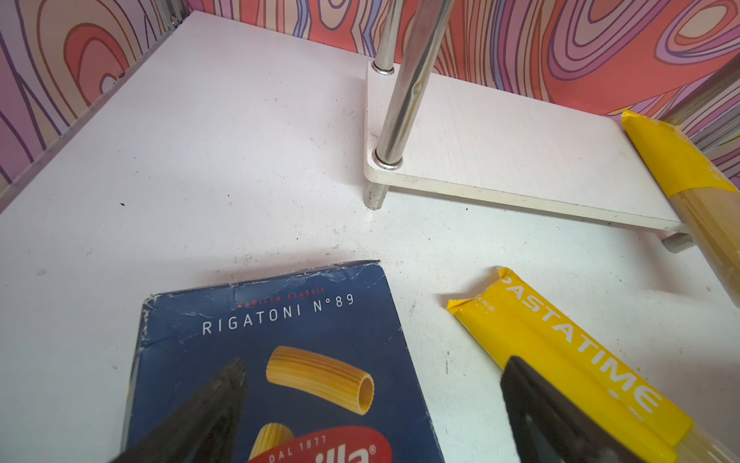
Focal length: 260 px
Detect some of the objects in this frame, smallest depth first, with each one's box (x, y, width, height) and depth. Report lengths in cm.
1. blue pasta box: [123, 261, 321, 202]; 14.6 cm
2. yellow pasta packet: [447, 268, 246, 195]; 23.4 cm

